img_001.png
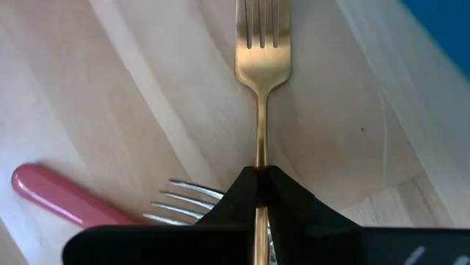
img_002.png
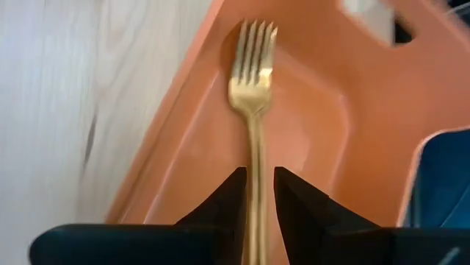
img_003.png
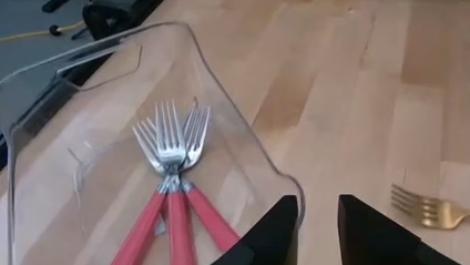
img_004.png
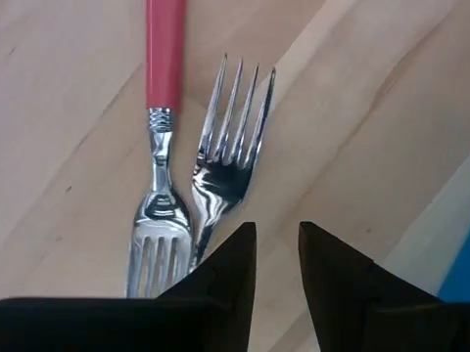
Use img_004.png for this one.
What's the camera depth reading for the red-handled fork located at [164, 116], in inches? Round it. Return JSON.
{"result_in": 5}

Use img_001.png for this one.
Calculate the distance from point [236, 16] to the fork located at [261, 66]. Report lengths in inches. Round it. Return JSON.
{"result_in": 1}

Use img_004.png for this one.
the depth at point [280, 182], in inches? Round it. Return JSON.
{"result_in": 6}

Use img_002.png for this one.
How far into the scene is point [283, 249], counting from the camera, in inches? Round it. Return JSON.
{"result_in": 6}

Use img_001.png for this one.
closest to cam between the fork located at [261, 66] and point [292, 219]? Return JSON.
{"result": "point [292, 219]"}

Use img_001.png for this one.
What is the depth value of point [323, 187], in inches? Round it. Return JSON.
{"result_in": 4}

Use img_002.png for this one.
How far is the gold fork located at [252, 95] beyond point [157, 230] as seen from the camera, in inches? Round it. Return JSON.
{"result_in": 4}

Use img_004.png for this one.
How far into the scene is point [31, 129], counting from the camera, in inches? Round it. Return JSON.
{"result_in": 6}

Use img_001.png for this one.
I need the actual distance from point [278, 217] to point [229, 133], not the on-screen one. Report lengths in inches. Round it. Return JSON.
{"result_in": 2}

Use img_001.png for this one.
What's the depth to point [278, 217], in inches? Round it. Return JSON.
{"result_in": 3}

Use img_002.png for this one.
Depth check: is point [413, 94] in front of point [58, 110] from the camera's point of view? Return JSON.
{"result": false}

